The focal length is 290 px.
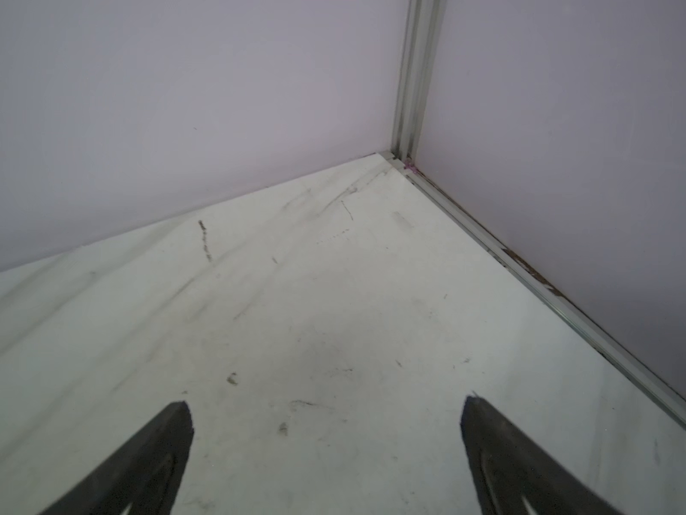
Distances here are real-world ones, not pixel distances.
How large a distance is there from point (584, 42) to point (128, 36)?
0.393 m

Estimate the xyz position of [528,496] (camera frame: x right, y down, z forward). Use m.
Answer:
(0.042, 0.051, 0.071)

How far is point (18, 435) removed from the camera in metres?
0.199

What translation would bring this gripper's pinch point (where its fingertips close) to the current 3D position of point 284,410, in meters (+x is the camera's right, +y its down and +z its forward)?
(-0.037, 0.060, 0.125)

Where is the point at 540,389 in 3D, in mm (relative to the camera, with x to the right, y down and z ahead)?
(152, 96, 239)

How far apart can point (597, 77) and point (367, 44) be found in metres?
0.237

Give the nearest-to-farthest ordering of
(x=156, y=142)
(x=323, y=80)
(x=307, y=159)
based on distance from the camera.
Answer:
(x=156, y=142) < (x=323, y=80) < (x=307, y=159)

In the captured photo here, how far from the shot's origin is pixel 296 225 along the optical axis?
0.348 metres

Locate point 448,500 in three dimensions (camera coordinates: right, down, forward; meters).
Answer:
(0.066, 0.144, 0.193)

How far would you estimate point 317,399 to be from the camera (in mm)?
226

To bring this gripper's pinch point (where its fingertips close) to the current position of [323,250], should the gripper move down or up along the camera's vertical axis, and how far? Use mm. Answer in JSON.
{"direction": "up", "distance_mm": 55}

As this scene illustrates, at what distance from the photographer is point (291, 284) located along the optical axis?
0.293 meters

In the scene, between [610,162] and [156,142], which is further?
[156,142]

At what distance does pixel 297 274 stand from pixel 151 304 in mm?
145

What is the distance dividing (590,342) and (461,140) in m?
0.246

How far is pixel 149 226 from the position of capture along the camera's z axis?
34.0 centimetres

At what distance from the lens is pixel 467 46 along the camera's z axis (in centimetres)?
33.3

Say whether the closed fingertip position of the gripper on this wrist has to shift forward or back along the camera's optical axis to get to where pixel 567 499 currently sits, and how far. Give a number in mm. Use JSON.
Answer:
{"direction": "back", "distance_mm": 33}

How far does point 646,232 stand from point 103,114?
0.503m

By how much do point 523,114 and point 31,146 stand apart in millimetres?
492

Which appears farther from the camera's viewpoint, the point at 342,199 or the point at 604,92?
the point at 342,199

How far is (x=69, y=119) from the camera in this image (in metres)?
0.259

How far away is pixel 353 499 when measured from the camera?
0.190m

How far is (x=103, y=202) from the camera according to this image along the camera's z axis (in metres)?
0.320

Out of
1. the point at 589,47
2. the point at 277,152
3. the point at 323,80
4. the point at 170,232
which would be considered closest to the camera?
the point at 589,47

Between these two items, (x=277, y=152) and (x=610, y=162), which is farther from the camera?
(x=277, y=152)

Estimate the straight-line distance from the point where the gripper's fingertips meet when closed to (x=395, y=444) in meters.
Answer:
0.144
